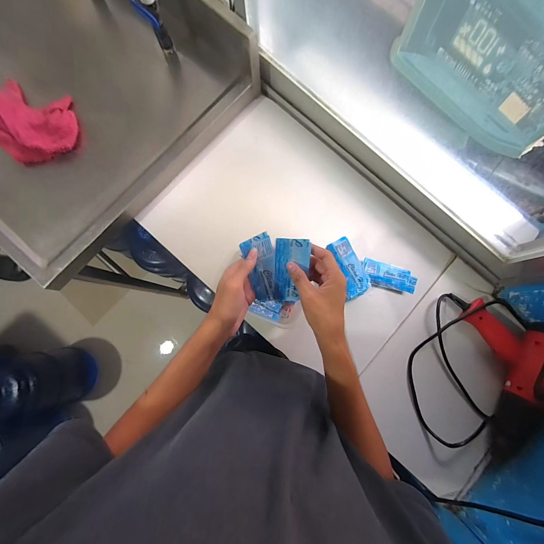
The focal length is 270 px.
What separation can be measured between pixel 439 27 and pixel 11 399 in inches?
57.64

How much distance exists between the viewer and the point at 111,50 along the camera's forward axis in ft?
2.40

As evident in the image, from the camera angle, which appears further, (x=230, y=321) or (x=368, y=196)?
(x=368, y=196)

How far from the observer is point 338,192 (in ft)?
2.01

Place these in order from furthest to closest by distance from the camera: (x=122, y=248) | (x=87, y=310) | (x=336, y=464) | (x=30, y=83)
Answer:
(x=87, y=310), (x=122, y=248), (x=30, y=83), (x=336, y=464)

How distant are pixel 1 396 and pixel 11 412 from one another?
6.3cm

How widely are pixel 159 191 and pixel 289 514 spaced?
1.963 ft

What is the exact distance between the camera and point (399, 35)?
0.37 meters

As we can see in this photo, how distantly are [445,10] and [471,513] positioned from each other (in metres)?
0.78

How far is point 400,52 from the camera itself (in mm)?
384

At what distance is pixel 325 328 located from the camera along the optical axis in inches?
13.64

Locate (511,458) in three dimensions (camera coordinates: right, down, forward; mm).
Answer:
(443, 344, 460)

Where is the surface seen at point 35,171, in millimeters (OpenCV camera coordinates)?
(-490, -207, 603)

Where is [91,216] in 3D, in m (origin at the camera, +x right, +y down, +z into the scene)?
(-0.362, -0.110, 0.574)

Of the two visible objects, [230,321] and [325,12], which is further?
[325,12]

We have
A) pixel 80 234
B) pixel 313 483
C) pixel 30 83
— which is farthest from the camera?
pixel 30 83

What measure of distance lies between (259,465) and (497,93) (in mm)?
503

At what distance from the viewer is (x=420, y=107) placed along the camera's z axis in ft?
1.37

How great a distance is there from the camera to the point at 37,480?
0.23m

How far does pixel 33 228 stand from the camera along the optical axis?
0.58 meters

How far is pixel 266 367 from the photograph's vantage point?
1.377 feet

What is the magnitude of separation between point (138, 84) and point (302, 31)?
1.664 feet

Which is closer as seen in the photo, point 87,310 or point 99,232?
point 99,232
